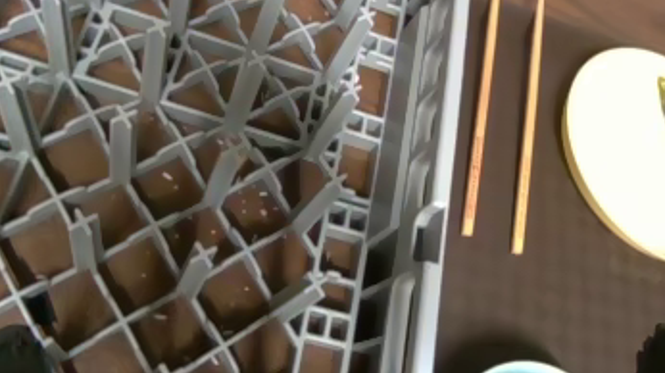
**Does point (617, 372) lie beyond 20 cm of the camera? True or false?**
True.

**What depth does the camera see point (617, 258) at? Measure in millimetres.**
Point (617, 258) sits about 462 mm away.

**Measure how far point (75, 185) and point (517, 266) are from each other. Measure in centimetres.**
About 28.9 cm.

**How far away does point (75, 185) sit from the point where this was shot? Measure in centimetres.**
Maybe 35.9 cm.

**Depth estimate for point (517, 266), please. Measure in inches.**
Around 17.0 in.

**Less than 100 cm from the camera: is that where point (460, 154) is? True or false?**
True.

